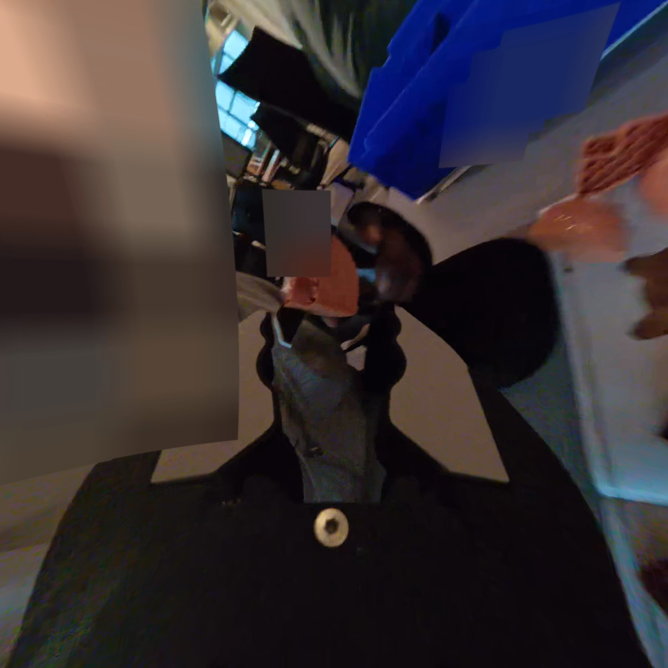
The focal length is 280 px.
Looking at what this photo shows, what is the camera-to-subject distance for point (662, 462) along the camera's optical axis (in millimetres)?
124

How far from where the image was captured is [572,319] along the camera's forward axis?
0.579ft

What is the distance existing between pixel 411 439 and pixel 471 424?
0.017 meters

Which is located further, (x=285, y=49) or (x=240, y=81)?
(x=285, y=49)

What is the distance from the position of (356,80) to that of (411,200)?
0.458 metres

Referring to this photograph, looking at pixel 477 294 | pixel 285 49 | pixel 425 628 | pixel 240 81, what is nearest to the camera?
pixel 425 628

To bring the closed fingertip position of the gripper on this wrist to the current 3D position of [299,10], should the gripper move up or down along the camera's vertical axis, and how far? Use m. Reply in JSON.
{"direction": "up", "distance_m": 0.672}

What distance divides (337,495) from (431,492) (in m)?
0.223

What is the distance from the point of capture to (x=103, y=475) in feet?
0.199

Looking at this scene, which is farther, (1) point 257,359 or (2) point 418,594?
(1) point 257,359

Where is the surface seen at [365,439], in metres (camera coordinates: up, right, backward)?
(-0.111, 0.033, -0.294)

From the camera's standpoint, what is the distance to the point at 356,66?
591 millimetres

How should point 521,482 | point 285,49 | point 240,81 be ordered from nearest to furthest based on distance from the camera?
1. point 521,482
2. point 240,81
3. point 285,49

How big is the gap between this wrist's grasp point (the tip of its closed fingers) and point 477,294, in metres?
0.145

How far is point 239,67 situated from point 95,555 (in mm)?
1069

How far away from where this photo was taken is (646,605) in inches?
4.59

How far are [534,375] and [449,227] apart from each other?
0.616 feet

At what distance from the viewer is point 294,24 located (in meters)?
0.627

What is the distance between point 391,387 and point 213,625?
0.822ft

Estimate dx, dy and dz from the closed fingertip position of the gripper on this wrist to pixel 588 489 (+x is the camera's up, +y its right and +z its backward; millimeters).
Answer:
(-90, 132, 0)

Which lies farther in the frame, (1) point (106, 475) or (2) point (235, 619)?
(1) point (106, 475)

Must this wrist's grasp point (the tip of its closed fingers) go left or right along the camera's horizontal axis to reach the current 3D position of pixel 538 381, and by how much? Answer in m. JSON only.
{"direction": "right", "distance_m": 0.133}

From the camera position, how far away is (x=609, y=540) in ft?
0.432

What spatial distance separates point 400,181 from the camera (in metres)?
0.338

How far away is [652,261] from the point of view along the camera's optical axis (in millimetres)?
154

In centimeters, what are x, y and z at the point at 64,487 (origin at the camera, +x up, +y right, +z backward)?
(-9.4, -16.5, -17.2)

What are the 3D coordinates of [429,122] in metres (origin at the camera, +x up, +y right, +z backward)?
(0.207, 0.093, -0.275)
